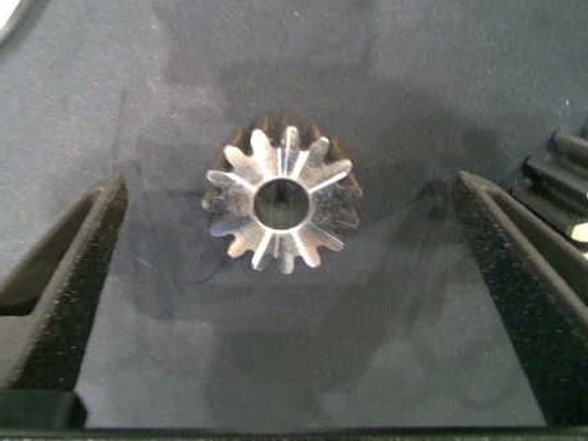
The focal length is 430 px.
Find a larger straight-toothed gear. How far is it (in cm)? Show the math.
Pixel: (289, 166)
Edge pixels: (228, 253), (334, 147)
Size in the image = √((334 − 228)² + (253 − 147)²) = 150 px
Actual size ≈ 4.1 cm
Depth = focal length × actual size ÷ size in the image = 430 × 4.1 ÷ 150 = 11.8 cm
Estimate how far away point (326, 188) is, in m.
0.108
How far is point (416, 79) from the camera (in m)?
0.122
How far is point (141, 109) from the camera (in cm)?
13.0
